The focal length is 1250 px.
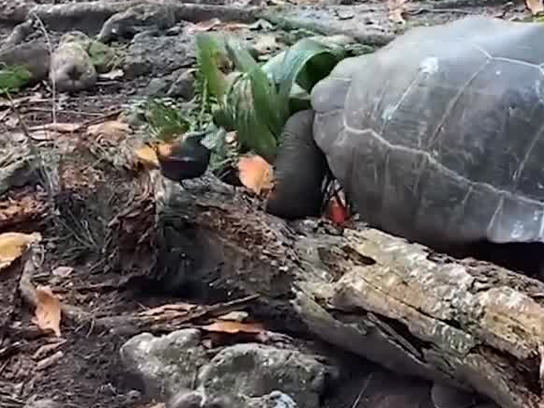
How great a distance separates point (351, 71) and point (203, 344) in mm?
777

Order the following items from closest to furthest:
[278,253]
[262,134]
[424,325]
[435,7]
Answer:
[424,325] < [278,253] < [262,134] < [435,7]

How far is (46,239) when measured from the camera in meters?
2.66

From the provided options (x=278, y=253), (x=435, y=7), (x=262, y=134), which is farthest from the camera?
(x=435, y=7)

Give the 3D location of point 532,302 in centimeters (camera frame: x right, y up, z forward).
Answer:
(36, -13, 169)

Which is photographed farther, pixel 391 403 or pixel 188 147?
pixel 188 147

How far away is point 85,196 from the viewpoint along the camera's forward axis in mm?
2596

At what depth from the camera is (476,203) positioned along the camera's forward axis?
86.8 inches

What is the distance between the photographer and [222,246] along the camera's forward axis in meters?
2.27

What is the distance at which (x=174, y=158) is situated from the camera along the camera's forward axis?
2420mm

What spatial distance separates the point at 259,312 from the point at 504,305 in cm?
59

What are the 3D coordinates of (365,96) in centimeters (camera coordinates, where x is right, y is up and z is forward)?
(18, 21, 245)

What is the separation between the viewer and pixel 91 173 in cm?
261

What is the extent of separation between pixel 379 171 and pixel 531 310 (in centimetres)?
75

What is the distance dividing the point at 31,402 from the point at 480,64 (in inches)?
39.6

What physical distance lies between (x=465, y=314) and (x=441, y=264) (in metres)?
0.15

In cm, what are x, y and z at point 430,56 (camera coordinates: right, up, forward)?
(30, 28, 238)

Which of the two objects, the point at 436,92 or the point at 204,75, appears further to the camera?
the point at 204,75

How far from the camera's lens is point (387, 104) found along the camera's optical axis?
239 cm

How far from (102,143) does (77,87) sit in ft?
3.55

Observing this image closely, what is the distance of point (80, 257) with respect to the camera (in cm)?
256

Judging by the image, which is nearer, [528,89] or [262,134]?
[528,89]

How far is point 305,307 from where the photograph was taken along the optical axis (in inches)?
79.8
